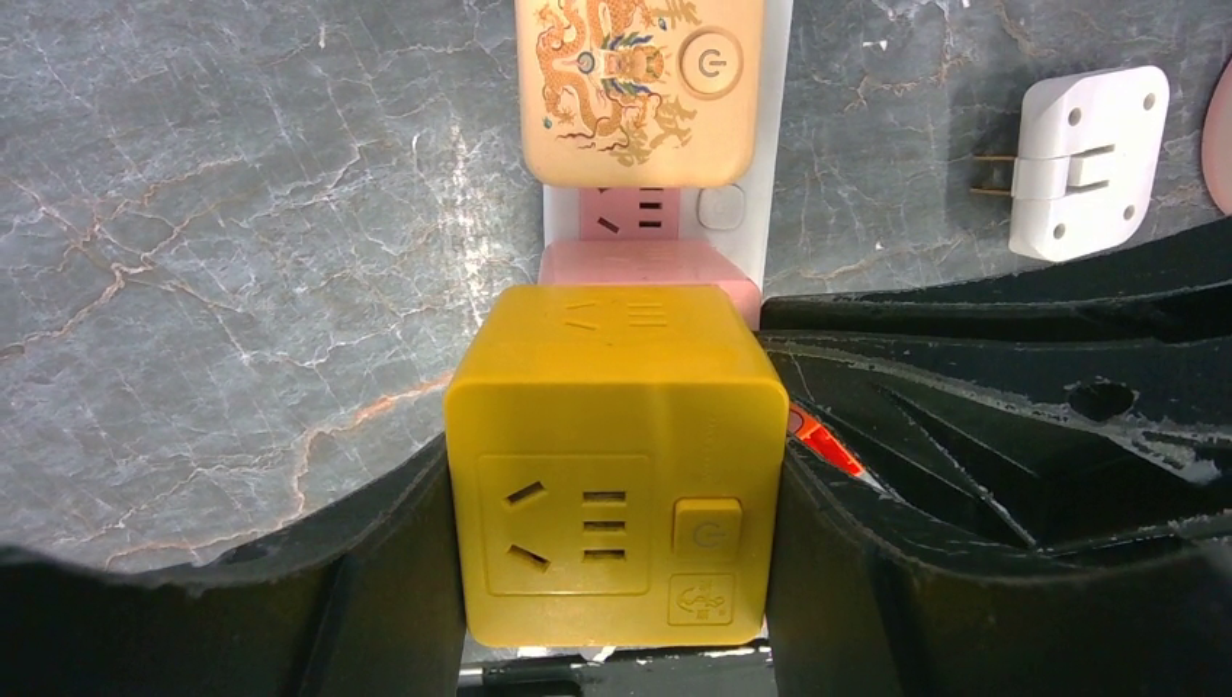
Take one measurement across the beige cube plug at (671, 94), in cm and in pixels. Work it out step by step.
Actual size ≈ 5.5 cm
Edges: (520, 94), (757, 94)
Apparent size = 757 - 520 = 237 px
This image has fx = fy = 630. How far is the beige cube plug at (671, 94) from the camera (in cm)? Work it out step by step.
Depth = focal length × actual size / apparent size = 630 × 5.5 / 237 = 14.6 cm
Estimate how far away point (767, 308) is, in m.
0.166
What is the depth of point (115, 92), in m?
0.214
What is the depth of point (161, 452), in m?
0.268
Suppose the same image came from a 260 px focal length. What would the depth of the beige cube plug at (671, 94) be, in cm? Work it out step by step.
Depth = focal length × actual size / apparent size = 260 × 5.5 / 237 = 6.0 cm
